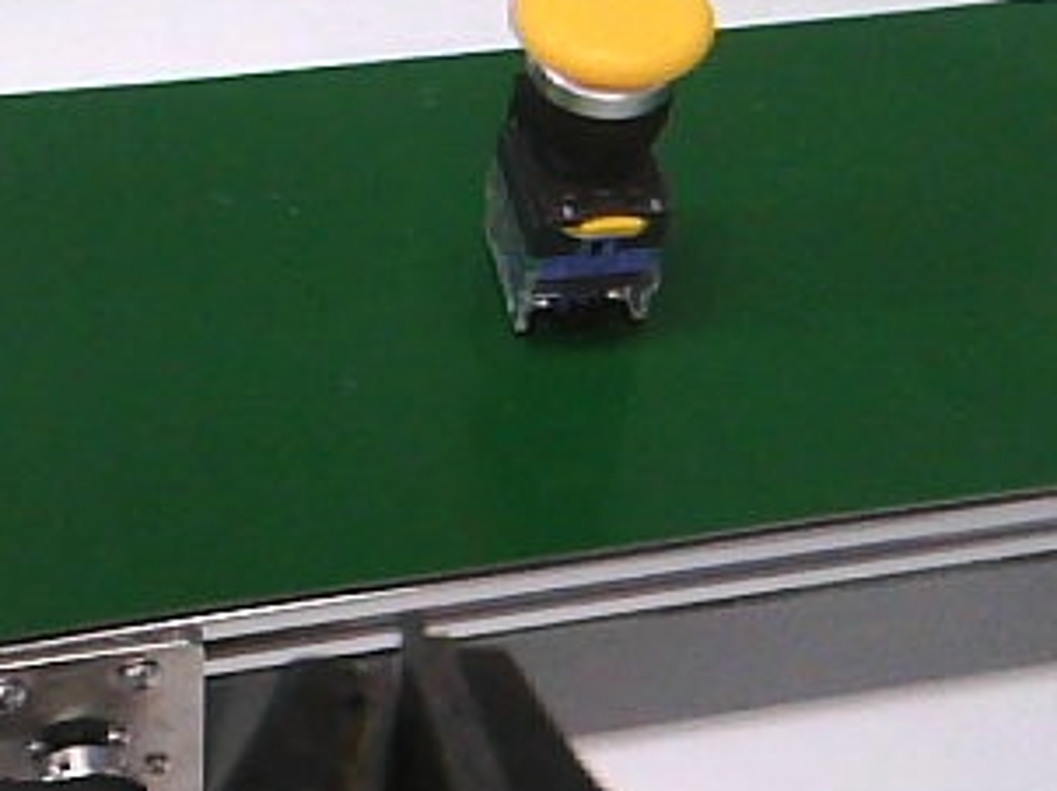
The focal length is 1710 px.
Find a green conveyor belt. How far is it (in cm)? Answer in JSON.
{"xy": [22, 365], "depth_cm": 35.3}
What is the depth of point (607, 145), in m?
0.323
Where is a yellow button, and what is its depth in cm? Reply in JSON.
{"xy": [614, 15], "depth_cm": 31.1}
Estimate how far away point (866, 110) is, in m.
0.420
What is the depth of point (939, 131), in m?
0.416
